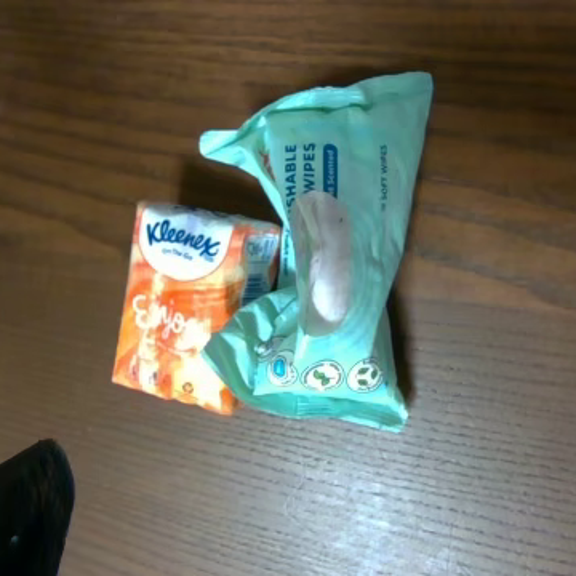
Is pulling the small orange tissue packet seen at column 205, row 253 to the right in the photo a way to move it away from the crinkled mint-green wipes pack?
no
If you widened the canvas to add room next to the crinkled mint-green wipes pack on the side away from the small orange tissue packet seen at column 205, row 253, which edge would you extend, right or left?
right
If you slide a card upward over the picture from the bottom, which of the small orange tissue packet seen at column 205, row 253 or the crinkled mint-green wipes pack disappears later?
the small orange tissue packet
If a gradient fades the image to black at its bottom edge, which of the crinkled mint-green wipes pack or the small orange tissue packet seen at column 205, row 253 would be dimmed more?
the crinkled mint-green wipes pack
